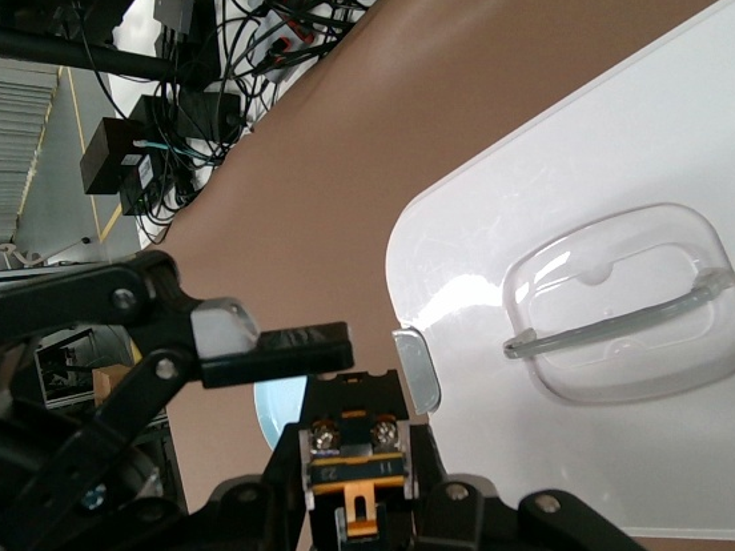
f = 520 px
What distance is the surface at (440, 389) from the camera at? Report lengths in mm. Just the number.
372

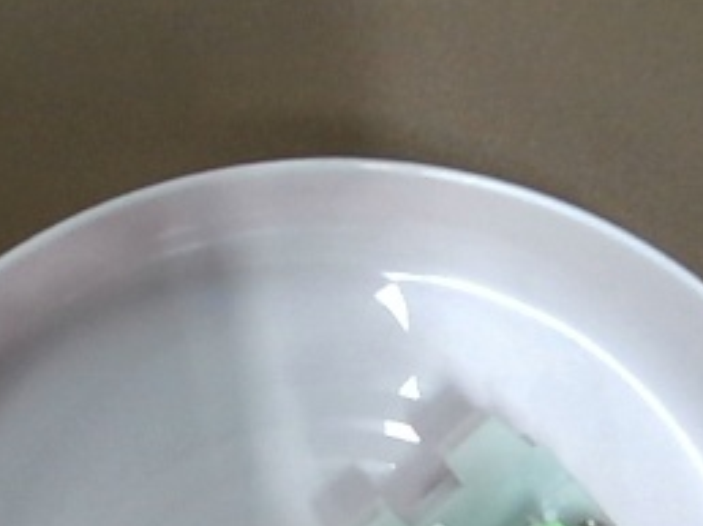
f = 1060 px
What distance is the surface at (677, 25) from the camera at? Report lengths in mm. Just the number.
179

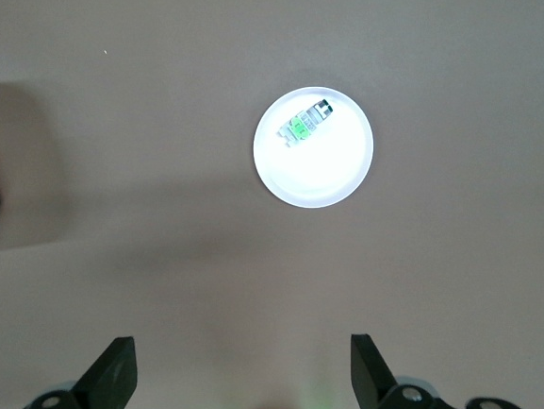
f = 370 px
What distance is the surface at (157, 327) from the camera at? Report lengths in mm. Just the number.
638

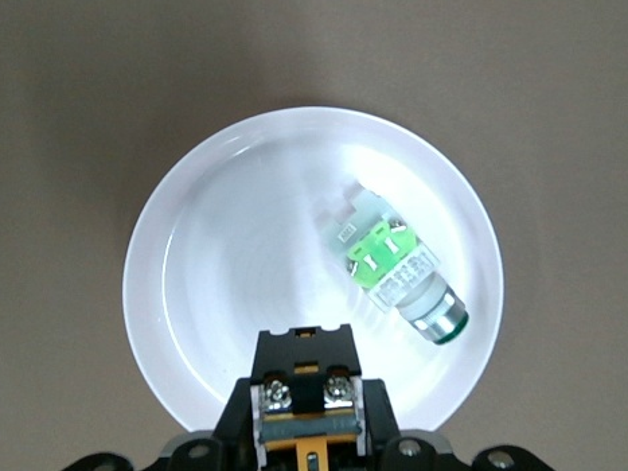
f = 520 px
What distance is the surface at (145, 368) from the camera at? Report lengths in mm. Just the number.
261

